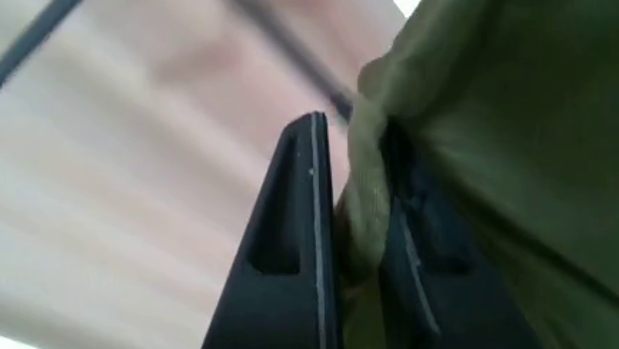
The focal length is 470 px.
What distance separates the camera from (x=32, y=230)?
1.01 metres

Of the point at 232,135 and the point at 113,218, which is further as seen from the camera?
the point at 113,218

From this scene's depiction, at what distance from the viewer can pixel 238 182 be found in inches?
39.05

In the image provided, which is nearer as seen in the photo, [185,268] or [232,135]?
[232,135]

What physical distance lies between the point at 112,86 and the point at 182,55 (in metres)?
0.14

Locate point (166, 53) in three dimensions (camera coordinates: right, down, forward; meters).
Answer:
(-0.232, -0.196, 0.743)

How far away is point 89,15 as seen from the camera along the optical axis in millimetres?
684

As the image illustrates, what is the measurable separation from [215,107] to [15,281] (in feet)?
2.34

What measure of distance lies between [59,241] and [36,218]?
8.6 cm

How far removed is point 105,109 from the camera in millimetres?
812

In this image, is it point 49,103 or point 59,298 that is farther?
point 59,298

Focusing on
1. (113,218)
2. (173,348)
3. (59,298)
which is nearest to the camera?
(113,218)

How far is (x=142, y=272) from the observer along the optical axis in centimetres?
117.0

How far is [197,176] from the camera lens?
958mm

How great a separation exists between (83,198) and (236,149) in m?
0.34

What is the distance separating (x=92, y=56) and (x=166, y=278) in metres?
0.65

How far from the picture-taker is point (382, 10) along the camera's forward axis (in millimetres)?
733

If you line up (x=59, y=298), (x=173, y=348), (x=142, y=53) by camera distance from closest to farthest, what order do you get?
(x=142, y=53) < (x=59, y=298) < (x=173, y=348)

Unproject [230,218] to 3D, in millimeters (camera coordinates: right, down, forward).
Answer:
(-180, 96, 1060)

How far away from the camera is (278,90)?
81.6cm

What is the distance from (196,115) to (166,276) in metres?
0.54

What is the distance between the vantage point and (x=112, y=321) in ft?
4.34

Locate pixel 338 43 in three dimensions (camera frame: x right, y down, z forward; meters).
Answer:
(0.046, -0.221, 0.778)
